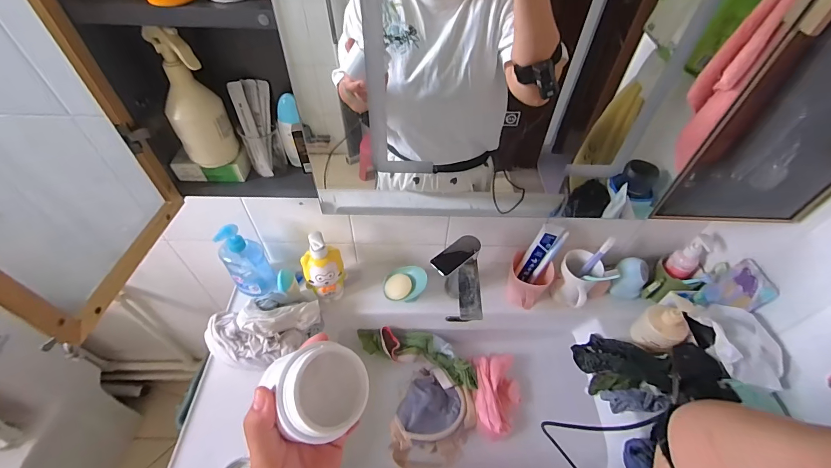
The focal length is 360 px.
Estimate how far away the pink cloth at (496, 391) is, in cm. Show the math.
Edges: (496, 354), (498, 437)
Physical size ≈ 17.1 cm
Apparent size = √((498 − 496)² + (437 − 354)²) = 83 px
Distance = focal length × physical size / apparent size = 360 × 17.1 / 83 = 74.2 cm
